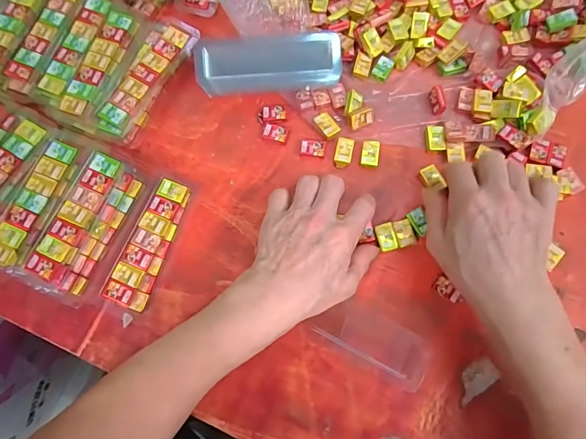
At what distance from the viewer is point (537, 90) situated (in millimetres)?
380

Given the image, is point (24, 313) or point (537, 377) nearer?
point (537, 377)

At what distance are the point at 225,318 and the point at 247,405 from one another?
0.104 metres

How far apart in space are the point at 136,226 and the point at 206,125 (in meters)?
0.127

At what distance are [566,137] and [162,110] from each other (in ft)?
1.364

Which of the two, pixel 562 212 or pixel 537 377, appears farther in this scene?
pixel 562 212

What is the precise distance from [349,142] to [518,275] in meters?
0.192

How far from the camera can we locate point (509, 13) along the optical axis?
40.5cm

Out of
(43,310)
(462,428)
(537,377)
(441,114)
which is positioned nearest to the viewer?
(537,377)

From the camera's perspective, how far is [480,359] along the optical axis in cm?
33.5

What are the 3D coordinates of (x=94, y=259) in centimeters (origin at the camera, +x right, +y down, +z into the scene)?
(-18.6, 3.8, 35.8)

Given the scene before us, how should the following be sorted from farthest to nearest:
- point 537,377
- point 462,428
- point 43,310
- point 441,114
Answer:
point 441,114 > point 43,310 > point 462,428 > point 537,377

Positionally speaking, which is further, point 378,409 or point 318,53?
point 318,53

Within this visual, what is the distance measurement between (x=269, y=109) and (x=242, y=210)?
109 millimetres

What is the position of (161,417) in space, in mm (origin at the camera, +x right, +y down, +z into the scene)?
(-92, 139, 269)

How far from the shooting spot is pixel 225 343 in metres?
0.274

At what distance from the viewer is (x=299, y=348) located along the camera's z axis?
341 millimetres

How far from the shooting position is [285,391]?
334 mm

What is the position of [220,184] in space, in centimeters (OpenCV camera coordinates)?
(-7.2, -3.5, 38.3)

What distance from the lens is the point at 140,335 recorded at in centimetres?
34.7

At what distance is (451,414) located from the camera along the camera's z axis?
32.6cm

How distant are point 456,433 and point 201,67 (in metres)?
0.403

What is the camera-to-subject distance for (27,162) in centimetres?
35.8
